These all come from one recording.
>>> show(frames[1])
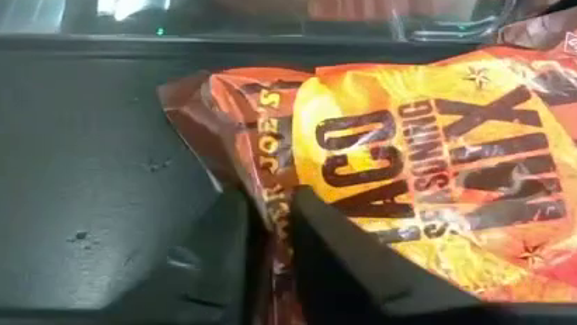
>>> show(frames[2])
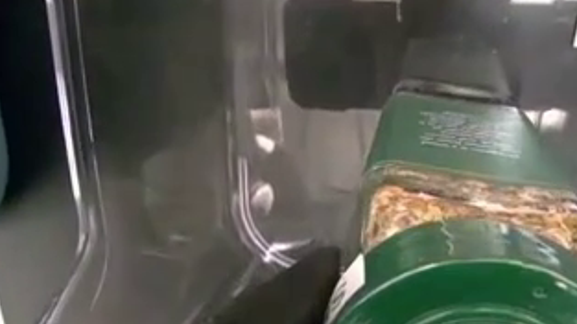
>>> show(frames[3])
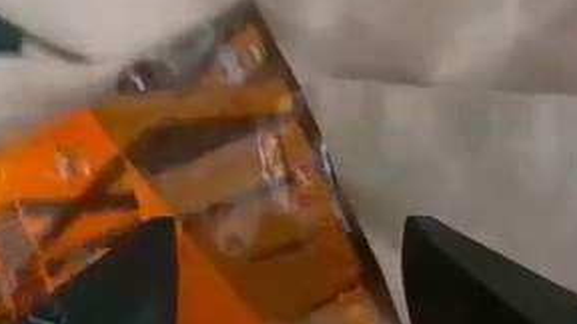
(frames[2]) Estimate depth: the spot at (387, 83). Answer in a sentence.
Relative to the camera, the spot at (387, 83) sits at a depth of 7.0 inches.
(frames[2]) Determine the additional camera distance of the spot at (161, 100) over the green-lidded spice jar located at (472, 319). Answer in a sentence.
The front-to-back separation from the green-lidded spice jar located at (472, 319) back to the spot at (161, 100) is 4.8 inches.
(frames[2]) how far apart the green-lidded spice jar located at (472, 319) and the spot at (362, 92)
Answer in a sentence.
The segment joining the green-lidded spice jar located at (472, 319) and the spot at (362, 92) has a length of 4.4 inches.
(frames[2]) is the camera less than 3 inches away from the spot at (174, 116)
no
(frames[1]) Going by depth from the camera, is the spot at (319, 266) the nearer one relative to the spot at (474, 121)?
yes
